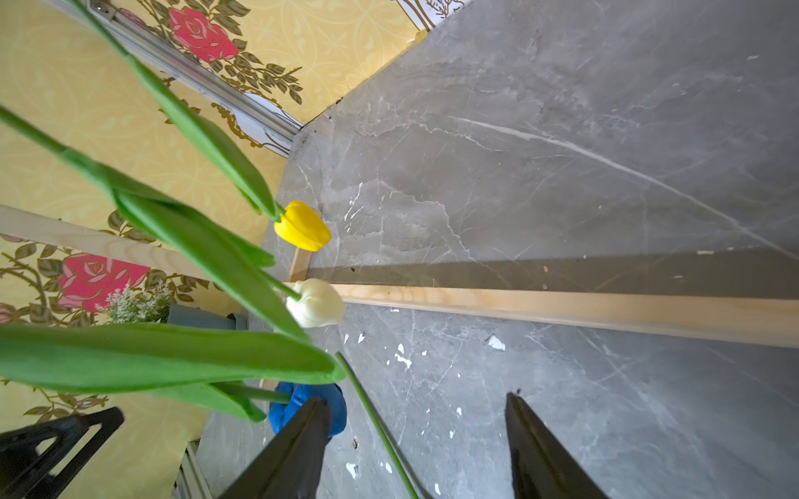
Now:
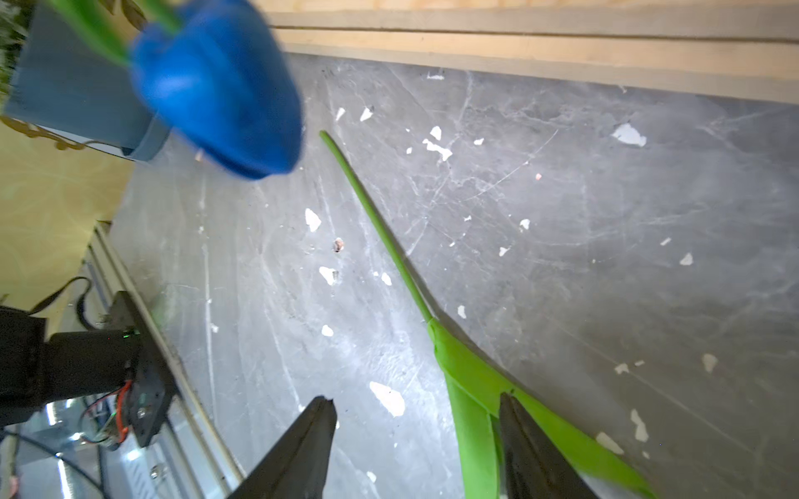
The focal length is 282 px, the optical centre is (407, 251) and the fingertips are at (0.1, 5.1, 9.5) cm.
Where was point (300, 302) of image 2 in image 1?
[336, 497]
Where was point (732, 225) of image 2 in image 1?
[559, 399]
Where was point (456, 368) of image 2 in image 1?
out of view
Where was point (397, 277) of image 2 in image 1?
[393, 465]
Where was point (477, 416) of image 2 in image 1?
out of view
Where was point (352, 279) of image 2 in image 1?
[367, 471]
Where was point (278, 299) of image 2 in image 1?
[321, 498]
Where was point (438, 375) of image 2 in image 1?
out of view
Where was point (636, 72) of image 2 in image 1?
[491, 310]
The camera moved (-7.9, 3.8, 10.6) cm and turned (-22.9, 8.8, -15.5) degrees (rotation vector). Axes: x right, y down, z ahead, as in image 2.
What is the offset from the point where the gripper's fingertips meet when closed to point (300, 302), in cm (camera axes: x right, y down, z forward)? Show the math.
Same point in image 1: (336, 497)
Lens distortion: small
Corrected for the turn = (336, 497) rotated by (22.9, -8.8, 15.5) degrees = (266, 326)
Parallax in x = 266 - 300 = -34 px
Pixels from centre = 266 - 407 = -141 px
Depth = (focal length · move right - pixels from centre · move ahead) / parallax = (282 · (-7.9) - (-141) · 10.6) / (-34) = (-2227.8 - (-1494.6)) / (-34) = -733.2 / (-34) = 21.6 cm
Right of the camera ≈ -8.2 cm
Down from the camera ≈ 3.7 cm
Offset = (right, down, depth) - fingertips = (-8.2, 3.7, 21.6) - (0.1, 5.1, 9.5) = (-8.3, -1.4, 12.1) cm
Would the fingertips close on that exact spot? no
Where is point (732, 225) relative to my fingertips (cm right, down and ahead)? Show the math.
Same point in image 1: (559, 399)
Lens distortion: small
Corrected for the turn = (559, 399) rotated by (22.9, -8.8, 15.5) degrees = (469, 294)
Parallax in x = 469 - 732 = -263 px
Pixels from centre = 469 - 407 = 62 px
Depth = (focal length · move right - pixels from centre · move ahead) / parallax = (282 · (-7.9) - 62 · 10.6) / (-263) = (-2227.8 - 657.2) / (-263) = -2885 / (-263) = 11.0 cm
Right of the camera = (x - centre x) · depth / focal length = (732 - 407) · 11.0 / 282 = 12.7 cm
Down from the camera = (y - centre y) · depth / focal length = (225 - 251) · 11.0 / 282 = -1.0 cm
Offset = (right, down, depth) - fingertips = (12.7, -1.0, 11.0) - (0.1, 5.1, 9.5) = (12.6, -6.1, 1.5) cm
Would the fingertips close on that exact spot? no
